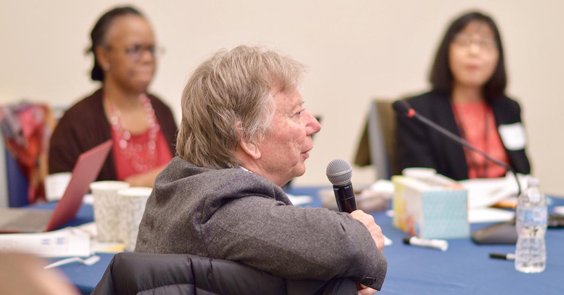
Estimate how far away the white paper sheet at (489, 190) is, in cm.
404.6
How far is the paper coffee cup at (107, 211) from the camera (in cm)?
367.5
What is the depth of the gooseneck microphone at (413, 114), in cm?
374.6
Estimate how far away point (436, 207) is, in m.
3.704
